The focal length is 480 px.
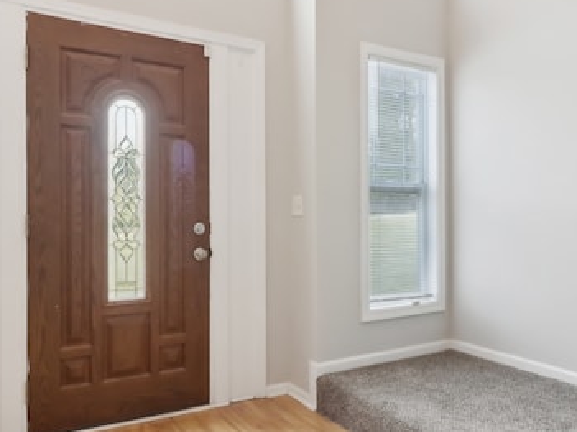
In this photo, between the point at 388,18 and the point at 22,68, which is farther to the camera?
the point at 388,18

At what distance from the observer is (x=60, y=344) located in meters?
2.35

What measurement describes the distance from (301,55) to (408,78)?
808 mm

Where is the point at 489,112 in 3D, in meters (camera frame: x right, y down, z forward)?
(1.27, -0.66, 3.08)

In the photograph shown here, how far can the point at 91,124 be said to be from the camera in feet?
7.95

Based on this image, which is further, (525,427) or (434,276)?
(434,276)

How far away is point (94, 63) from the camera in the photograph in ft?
7.98

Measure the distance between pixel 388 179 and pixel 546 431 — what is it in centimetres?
166

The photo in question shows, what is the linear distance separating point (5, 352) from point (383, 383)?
1.93 metres

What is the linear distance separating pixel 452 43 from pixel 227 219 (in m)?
1.98

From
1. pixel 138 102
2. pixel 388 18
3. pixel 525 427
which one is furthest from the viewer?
pixel 388 18

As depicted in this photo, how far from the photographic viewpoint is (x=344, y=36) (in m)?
2.92

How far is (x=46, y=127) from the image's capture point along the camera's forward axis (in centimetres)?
232

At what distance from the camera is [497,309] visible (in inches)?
120

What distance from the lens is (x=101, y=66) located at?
245 cm

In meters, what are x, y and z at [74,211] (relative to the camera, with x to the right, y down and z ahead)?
(-1.07, -0.02, 2.38)

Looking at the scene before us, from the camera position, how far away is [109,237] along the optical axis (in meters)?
2.48

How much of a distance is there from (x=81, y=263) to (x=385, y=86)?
2134mm

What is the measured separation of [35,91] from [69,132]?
0.24 m

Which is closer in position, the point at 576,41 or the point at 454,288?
the point at 576,41

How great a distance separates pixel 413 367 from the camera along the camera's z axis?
2931mm

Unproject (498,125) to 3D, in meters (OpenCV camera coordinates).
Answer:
(1.31, -0.56, 3.02)

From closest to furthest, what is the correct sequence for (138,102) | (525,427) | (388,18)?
(525,427), (138,102), (388,18)
